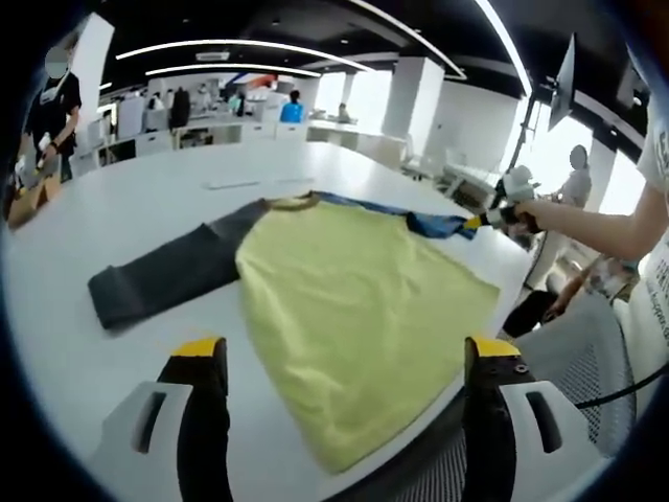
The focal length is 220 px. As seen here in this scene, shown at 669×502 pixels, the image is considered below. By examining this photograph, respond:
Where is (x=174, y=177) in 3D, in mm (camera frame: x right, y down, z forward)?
(-494, -206, 483)

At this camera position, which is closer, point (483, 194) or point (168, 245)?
point (168, 245)

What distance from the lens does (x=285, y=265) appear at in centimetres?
28.9

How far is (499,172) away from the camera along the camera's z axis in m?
3.275

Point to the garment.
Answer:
(355, 303)

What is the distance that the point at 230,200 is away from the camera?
417 mm

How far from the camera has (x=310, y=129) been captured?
2506 millimetres

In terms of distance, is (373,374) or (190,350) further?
(373,374)

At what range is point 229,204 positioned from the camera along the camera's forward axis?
0.401 m

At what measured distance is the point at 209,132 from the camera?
3.450 m

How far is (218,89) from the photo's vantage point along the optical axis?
3931 mm

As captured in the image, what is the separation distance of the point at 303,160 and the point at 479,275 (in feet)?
2.213

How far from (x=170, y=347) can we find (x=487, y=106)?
5028 millimetres

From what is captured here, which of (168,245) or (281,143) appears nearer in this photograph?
(168,245)

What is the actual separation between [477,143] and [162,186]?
4709mm

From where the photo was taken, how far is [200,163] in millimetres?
594

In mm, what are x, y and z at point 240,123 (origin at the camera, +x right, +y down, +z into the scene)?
(-1061, -1284, 1863)

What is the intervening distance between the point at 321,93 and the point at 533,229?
6.651 meters
